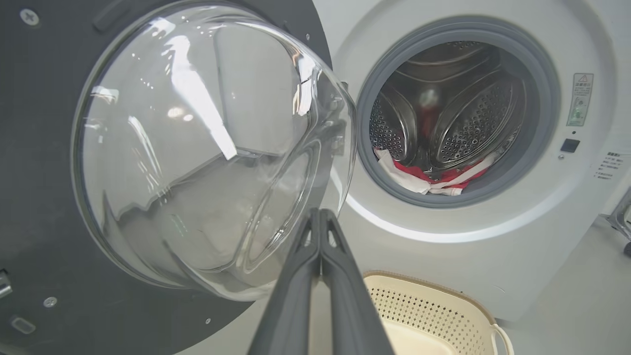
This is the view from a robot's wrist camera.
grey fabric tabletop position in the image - Grey fabric tabletop not found
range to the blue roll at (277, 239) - Not in the image
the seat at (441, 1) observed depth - Can't see any seat
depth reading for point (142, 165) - 15 centimeters
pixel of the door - (196, 147)
